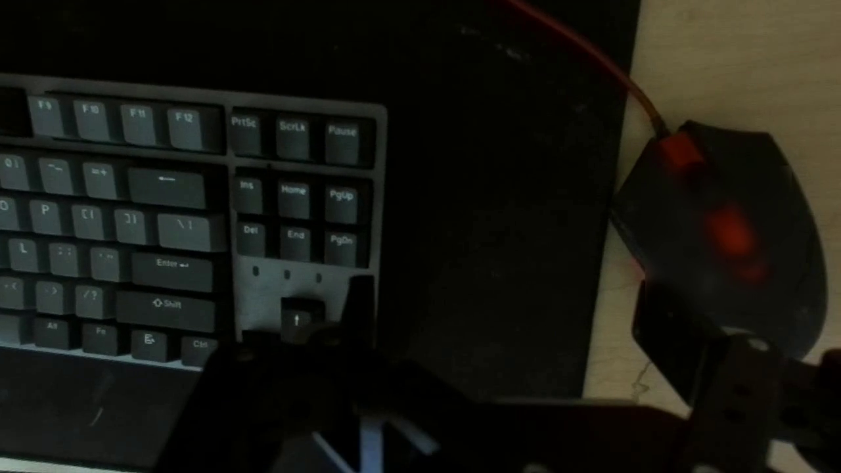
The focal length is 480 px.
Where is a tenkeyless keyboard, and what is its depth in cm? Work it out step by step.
Pixel: (190, 223)
Edge pixels: (174, 366), (196, 89)
Apparent span = sqrt((196 - 174)**2 + (366 - 89)**2) = 278 px
Actual span ~ 12.1 cm
Depth = focal length * actual span / apparent span = 480 * 12.1 / 278 = 20.9 cm
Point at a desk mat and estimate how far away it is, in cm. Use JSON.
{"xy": [492, 229], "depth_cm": 22.2}
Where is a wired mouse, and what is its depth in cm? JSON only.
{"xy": [728, 240], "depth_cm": 18.3}
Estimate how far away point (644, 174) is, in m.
0.197
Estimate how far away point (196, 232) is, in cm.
19.2
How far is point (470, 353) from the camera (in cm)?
23.7
